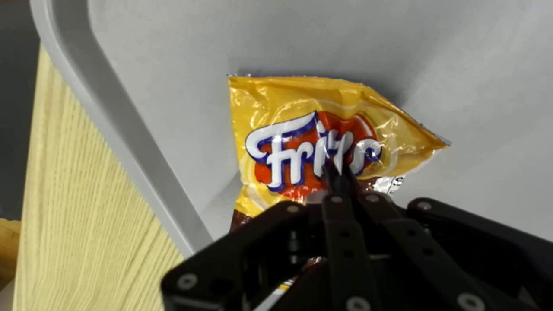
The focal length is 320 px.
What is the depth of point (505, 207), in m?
0.210
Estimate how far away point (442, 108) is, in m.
0.180
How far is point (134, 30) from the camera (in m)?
0.174
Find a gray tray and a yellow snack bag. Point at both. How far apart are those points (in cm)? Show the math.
Gray tray: pixel (452, 55), depth ≈ 16.6 cm
Yellow snack bag: pixel (308, 119), depth ≈ 16.2 cm
Gap across the image ≈ 8.3 cm
Depth gap = 16.6 - 16.2 = 0.4 cm
Distance = sqrt(gap across the image^2 + depth gap^2) = sqrt(8.3^2 + 0.4^2) = 8.3 cm
